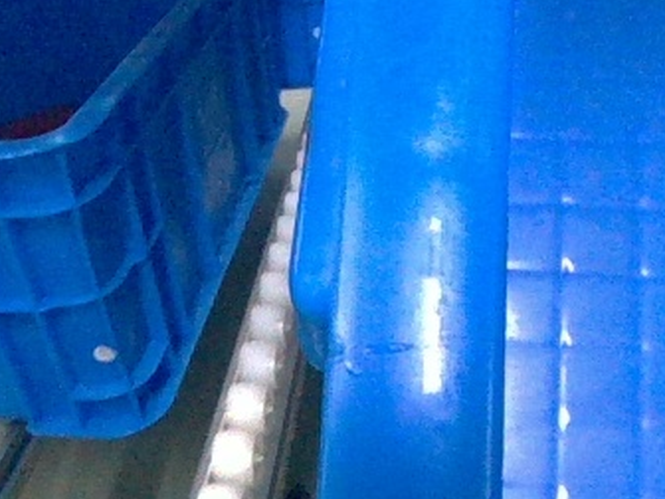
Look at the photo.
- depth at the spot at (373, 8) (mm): 79
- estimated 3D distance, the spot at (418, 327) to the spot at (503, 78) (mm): 25
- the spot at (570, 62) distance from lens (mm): 260
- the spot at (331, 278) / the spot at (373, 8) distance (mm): 27
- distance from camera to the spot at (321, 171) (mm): 75
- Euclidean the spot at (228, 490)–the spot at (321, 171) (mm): 329
